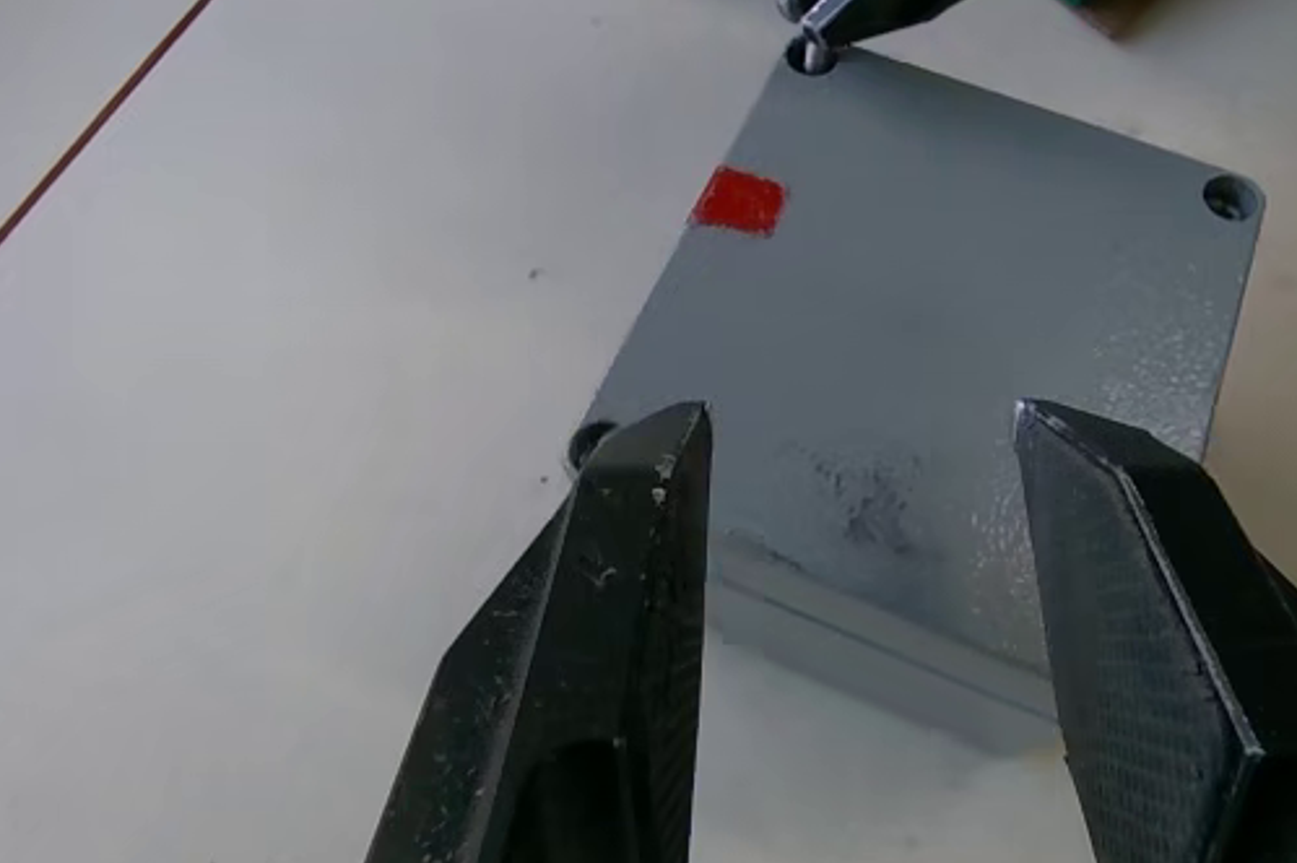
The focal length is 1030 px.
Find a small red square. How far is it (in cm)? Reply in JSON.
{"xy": [744, 204], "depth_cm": 13.4}
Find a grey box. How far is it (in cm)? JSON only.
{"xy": [981, 250], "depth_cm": 13.2}
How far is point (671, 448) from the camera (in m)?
0.082
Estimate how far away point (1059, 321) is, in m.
0.128
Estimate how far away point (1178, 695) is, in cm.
6.4
